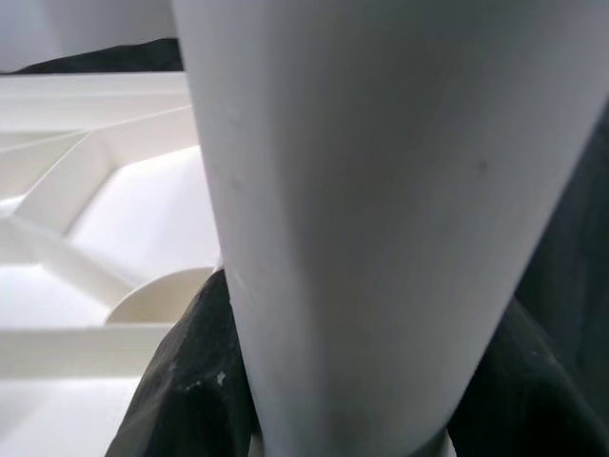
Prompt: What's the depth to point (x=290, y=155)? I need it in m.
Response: About 0.050 m.

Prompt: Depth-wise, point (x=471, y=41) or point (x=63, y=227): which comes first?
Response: Point (x=471, y=41).

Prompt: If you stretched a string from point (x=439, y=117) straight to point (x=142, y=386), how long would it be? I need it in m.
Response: About 0.058 m.

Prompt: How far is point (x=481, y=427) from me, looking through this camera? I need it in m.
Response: About 0.059 m.

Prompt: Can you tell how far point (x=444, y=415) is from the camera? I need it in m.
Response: About 0.060 m.

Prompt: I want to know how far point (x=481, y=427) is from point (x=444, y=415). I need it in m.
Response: About 0.006 m.

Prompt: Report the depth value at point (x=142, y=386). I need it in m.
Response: About 0.060 m.

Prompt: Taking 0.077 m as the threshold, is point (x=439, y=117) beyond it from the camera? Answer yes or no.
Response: No.

